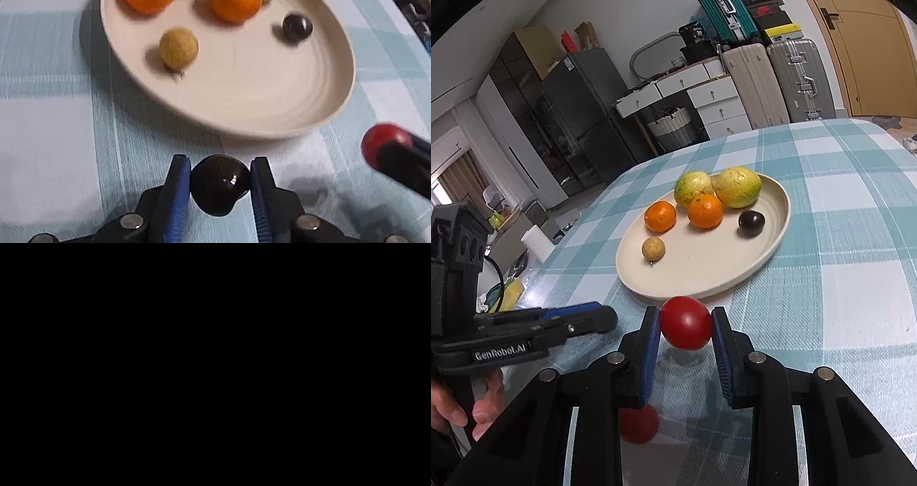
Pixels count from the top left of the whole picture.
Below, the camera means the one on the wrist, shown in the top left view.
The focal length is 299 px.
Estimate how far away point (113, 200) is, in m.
0.151
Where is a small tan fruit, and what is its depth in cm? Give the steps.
Pixel: (179, 47)
Edge pixels: (163, 63), (192, 33)
Apparent span = sqrt((192 - 163)^2 + (63 - 33)^2) = 42 px
True span ≈ 2.8 cm
Distance from the camera = focal length * true span / apparent span = 299 * 2.8 / 42 = 19.9 cm
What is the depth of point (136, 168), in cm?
16.7
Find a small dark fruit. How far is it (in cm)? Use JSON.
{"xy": [297, 27], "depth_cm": 25.6}
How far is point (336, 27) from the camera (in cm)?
27.0
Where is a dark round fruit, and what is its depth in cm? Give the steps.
Pixel: (219, 184)
Edge pixels: (196, 165), (238, 200)
Apparent span = sqrt((238 - 196)^2 + (200 - 165)^2) = 55 px
True span ≈ 2.4 cm
Distance from the camera = focal length * true span / apparent span = 299 * 2.4 / 55 = 13.0 cm
